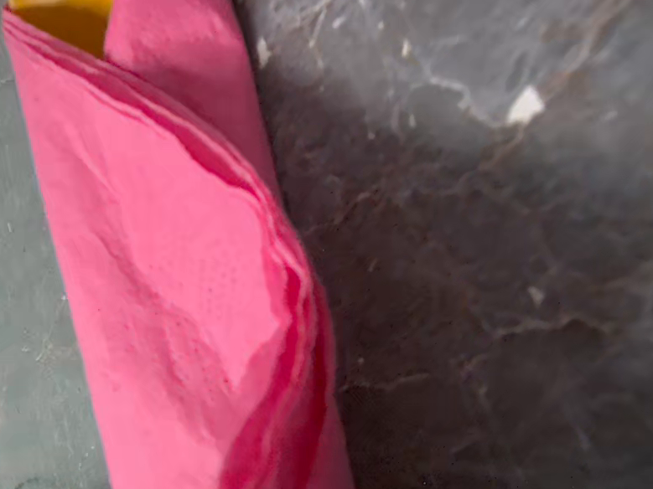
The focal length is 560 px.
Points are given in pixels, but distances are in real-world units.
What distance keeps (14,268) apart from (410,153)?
9.43 inches

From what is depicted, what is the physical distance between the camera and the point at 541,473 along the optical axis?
2.74 inches

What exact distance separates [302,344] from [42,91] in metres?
0.08

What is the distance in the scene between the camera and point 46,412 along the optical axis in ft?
0.85

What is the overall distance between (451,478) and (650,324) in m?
0.04

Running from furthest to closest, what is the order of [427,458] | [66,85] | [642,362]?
1. [66,85]
2. [427,458]
3. [642,362]

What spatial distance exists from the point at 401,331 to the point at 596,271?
0.03 m

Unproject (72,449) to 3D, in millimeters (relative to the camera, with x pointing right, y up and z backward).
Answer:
(-103, -78, -235)

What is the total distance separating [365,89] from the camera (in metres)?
0.08

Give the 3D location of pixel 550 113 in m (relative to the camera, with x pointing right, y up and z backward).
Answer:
(0.025, 0.014, -0.062)

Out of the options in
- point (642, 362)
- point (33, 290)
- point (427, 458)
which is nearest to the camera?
point (642, 362)

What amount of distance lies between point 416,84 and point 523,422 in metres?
0.04

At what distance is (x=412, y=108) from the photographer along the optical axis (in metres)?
0.08

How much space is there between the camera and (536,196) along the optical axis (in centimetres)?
6.5

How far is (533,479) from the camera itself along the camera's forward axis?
0.231 ft

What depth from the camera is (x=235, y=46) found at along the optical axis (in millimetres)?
98

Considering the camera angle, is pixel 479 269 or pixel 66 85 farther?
pixel 66 85

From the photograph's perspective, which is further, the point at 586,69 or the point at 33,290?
the point at 33,290

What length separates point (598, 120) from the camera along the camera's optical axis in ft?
0.19

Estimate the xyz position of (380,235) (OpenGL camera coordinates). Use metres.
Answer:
(0.008, 0.001, -0.085)

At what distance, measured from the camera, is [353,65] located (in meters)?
0.09

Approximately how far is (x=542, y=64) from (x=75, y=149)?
0.304 feet

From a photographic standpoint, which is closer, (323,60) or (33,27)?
(323,60)
